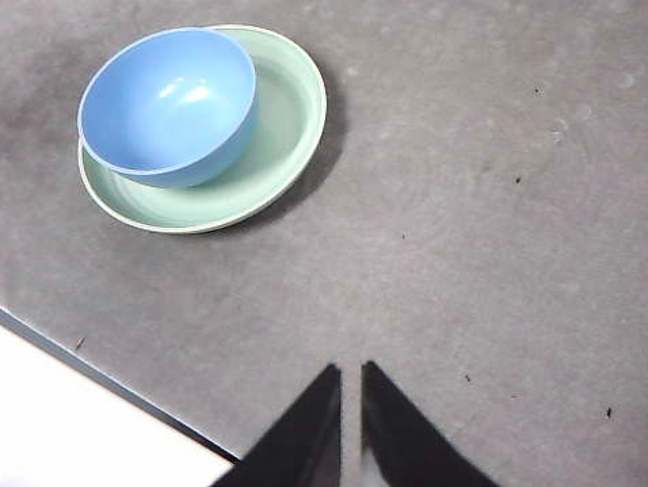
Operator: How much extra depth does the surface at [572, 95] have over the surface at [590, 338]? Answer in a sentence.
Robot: Relative to the camera, the surface at [572, 95] is deeper than the surface at [590, 338] by 8.2 centimetres.
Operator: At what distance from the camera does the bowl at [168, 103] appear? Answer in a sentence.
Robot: Looking through the camera, the bowl at [168, 103] is about 50.4 centimetres away.
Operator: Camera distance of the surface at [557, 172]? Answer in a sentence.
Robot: The distance from the camera to the surface at [557, 172] is 42.4 centimetres.
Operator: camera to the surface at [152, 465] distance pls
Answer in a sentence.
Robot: The camera is separated from the surface at [152, 465] by 38.9 centimetres.
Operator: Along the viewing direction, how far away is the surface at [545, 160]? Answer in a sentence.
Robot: From the look of it, the surface at [545, 160] is 43.0 centimetres from the camera.
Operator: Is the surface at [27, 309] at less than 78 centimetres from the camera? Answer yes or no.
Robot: yes
